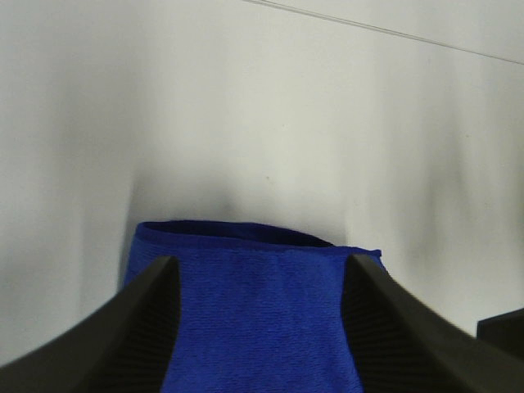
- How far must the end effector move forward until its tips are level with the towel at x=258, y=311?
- 0.082m
